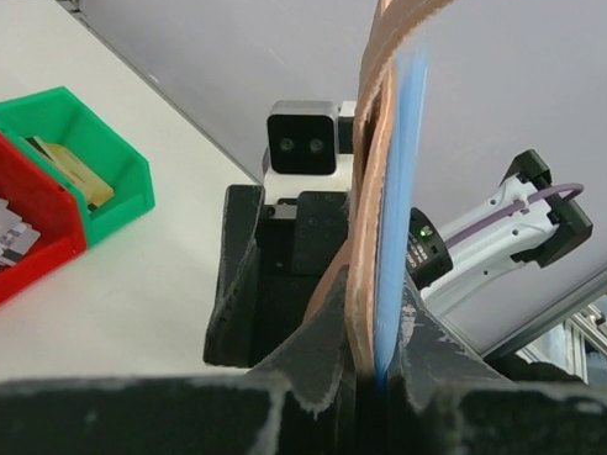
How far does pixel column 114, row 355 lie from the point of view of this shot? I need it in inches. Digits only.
23.9
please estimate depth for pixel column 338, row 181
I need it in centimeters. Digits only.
33.3
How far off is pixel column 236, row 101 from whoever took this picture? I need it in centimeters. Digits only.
97.7
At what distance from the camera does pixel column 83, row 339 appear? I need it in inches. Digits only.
23.6
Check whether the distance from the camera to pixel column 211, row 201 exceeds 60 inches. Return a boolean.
false
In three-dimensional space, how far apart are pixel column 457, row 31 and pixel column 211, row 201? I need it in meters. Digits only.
0.454
